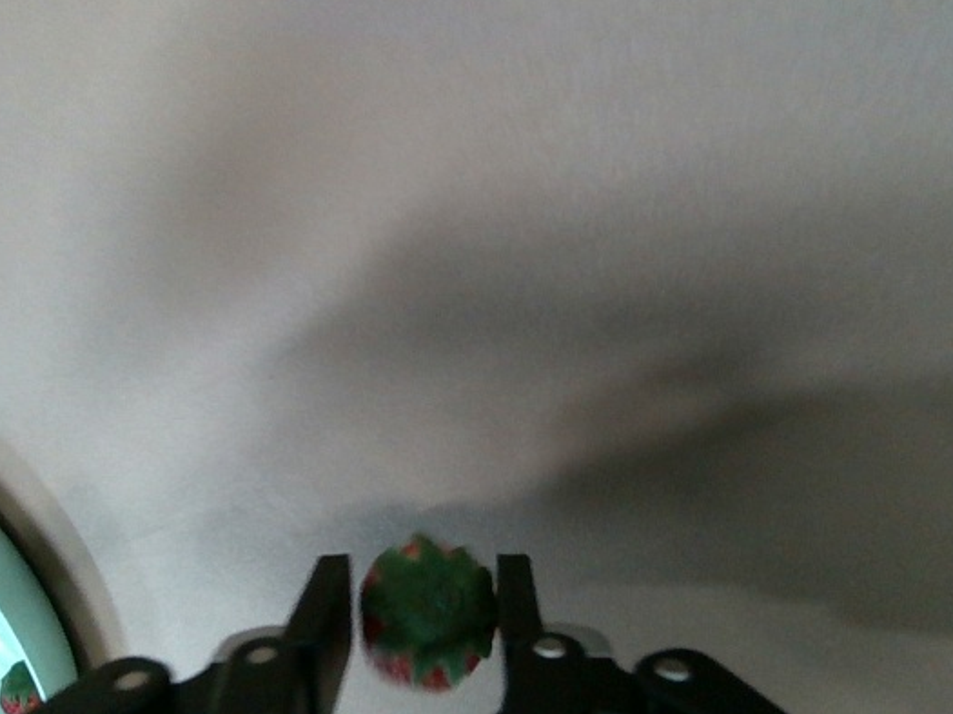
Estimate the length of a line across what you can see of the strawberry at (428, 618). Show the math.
Actual size: about 3.1 cm
Edges: (428, 536), (428, 691)
Size in the image = 691 - 536 = 155 px
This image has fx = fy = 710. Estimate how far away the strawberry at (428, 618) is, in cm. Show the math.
Depth = focal length * actual size / size in the image = 710 * 3.1 / 155 = 14.2 cm
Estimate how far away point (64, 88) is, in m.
0.20
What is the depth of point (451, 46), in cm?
13.5
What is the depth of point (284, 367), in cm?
19.3
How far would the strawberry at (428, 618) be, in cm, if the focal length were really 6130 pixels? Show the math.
Depth = focal length * actual size / size in the image = 6130 * 3.1 / 155 = 122.6 cm
